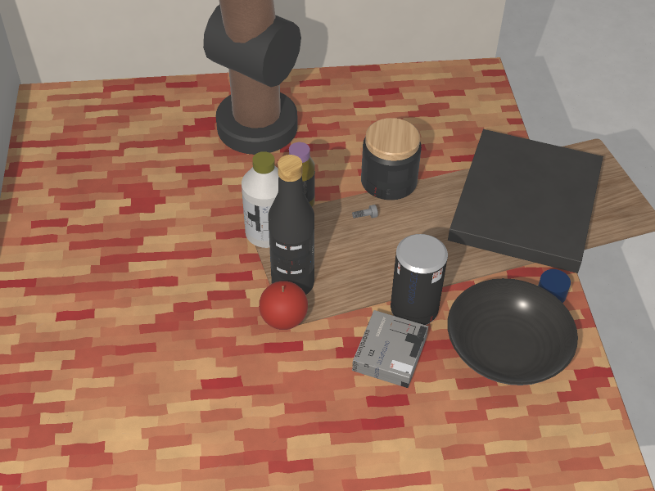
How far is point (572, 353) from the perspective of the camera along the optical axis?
1.204 meters

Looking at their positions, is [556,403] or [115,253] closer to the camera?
[556,403]

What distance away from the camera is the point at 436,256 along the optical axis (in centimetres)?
119.9

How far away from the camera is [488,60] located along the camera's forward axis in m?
1.660

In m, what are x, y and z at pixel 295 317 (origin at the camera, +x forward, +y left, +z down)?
(1.235, 0.042, 0.094)

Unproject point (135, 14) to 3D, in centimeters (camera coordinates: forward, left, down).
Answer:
(158.8, 32.3, -38.9)

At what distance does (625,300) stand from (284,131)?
1.049 m

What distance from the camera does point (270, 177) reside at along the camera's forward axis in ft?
4.210

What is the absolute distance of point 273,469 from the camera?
3.738 ft

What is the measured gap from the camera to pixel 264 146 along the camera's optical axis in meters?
1.480

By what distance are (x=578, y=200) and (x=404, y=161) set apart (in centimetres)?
26.8

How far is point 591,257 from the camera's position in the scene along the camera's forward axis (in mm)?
2236

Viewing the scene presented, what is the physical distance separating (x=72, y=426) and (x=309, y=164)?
1.594 feet

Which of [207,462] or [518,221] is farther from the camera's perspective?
[518,221]

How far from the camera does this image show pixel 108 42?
5.331 ft

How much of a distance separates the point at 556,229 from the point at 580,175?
4.87 inches

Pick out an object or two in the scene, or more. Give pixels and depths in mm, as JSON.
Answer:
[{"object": "can", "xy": [418, 278], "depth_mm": 1195}, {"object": "box", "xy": [390, 349], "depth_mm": 1226}]

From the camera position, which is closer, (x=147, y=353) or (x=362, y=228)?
(x=147, y=353)
